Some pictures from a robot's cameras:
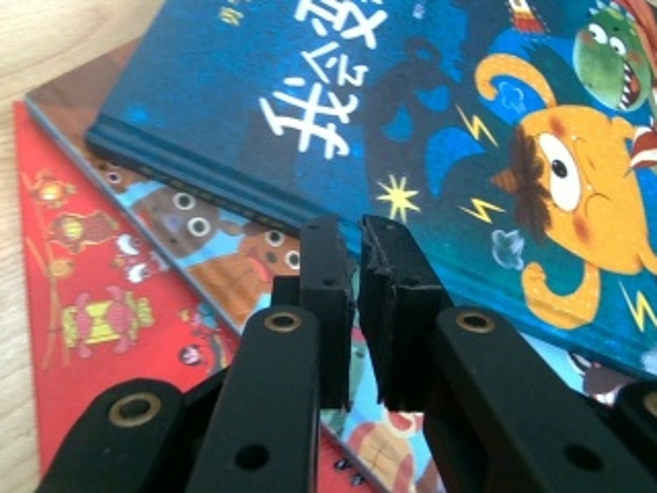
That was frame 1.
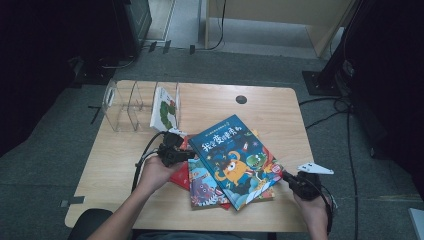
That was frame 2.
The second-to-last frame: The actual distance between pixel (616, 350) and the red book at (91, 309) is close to 7.5 in.
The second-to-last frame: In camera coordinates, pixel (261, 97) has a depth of 6.1 in.
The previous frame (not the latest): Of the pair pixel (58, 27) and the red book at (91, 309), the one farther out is pixel (58, 27).
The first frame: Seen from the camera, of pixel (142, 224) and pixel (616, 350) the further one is pixel (616, 350).
